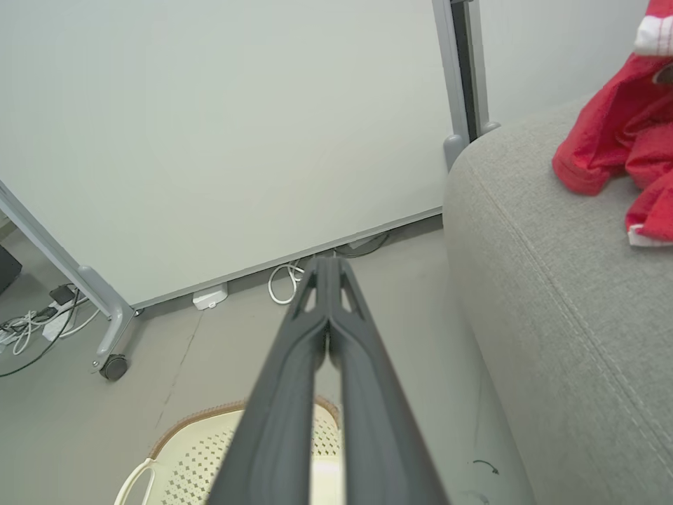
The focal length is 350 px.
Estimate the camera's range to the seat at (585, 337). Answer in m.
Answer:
0.212 meters
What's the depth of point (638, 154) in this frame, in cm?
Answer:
22.8 centimeters
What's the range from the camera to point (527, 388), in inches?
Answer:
10.3 inches
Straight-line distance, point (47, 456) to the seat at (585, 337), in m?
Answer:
1.030 meters
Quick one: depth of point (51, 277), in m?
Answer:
1.582 meters
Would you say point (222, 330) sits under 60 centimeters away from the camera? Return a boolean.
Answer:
False
